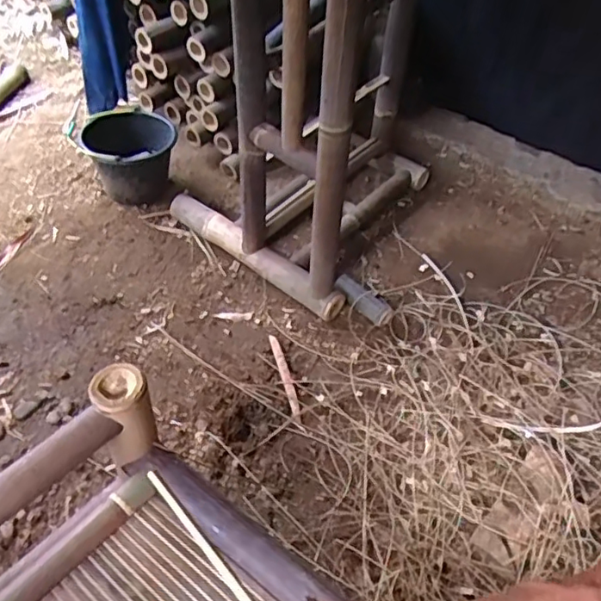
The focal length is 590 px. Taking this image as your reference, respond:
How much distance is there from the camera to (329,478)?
4.217 feet

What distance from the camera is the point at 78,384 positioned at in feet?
4.62

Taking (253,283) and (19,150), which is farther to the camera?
(19,150)

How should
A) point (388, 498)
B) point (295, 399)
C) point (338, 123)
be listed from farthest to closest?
1. point (295, 399)
2. point (388, 498)
3. point (338, 123)

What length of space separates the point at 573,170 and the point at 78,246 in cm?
157.3

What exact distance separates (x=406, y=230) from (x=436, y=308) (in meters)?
0.32

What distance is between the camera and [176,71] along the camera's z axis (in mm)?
1779

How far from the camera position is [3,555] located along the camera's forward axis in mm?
1143

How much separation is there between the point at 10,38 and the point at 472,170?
1.90 metres

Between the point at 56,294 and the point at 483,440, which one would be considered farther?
the point at 56,294

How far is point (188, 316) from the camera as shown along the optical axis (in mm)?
1568

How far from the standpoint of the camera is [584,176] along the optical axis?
192.4 cm

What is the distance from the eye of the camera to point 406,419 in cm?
139.4

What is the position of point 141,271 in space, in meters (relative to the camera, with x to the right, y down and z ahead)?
(-0.444, -0.081, 1.654)

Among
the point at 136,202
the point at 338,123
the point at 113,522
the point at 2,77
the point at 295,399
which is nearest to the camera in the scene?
the point at 113,522

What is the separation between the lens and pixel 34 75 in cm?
225.4

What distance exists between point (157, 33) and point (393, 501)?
4.801 feet

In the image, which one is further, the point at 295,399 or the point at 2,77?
the point at 2,77

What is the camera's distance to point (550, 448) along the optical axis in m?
1.32

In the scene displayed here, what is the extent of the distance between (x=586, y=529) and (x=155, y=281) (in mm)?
1194

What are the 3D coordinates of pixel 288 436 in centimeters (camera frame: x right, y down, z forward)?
(-2.8, 30.9, 134.9)

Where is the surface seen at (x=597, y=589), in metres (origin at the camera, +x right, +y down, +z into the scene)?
(0.163, 0.158, 0.324)

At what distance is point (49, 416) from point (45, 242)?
22.47 inches
